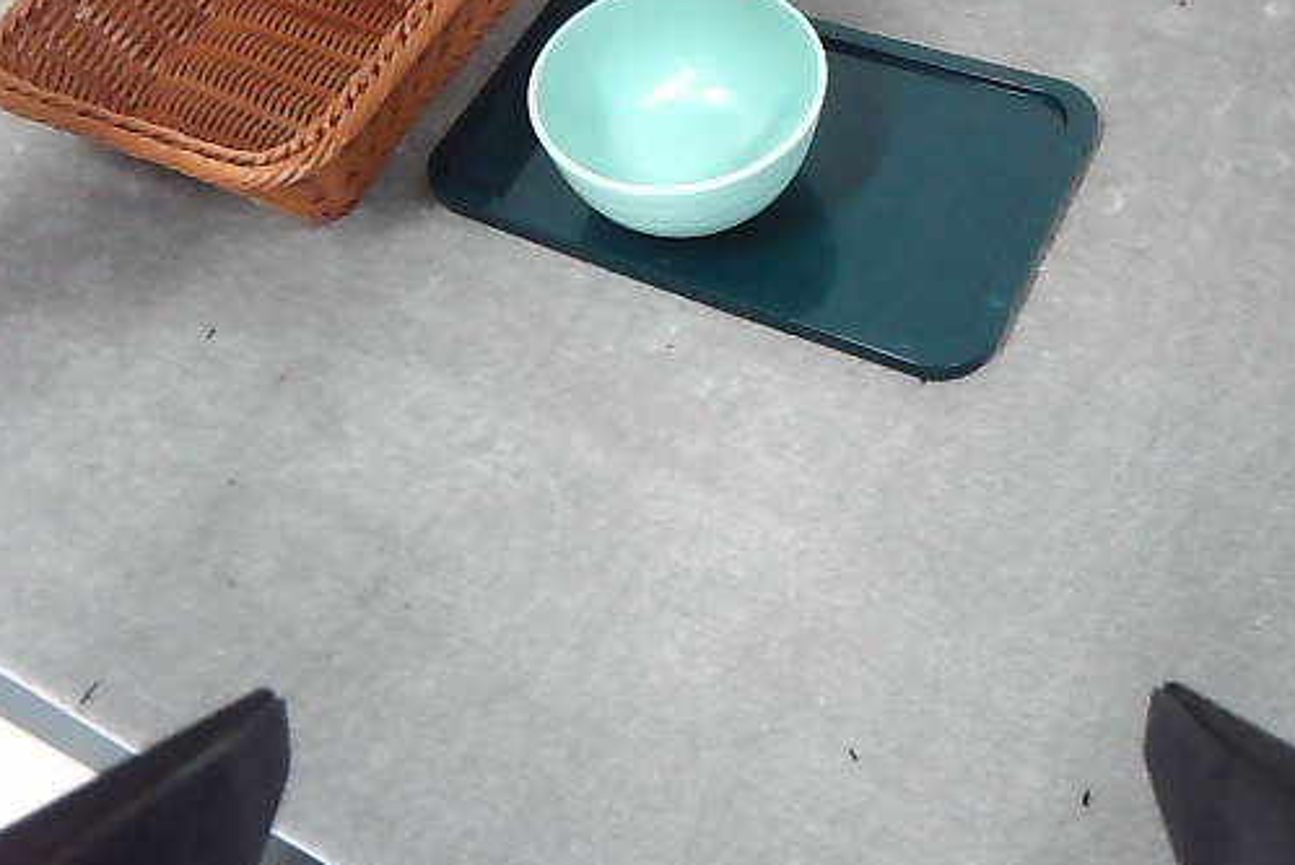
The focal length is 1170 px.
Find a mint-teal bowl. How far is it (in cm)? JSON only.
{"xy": [676, 97], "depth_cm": 51.5}
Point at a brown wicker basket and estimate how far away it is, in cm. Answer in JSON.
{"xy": [172, 42], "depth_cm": 58.1}
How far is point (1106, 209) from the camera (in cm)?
49.0
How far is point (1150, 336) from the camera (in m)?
0.457
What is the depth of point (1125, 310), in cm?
46.3
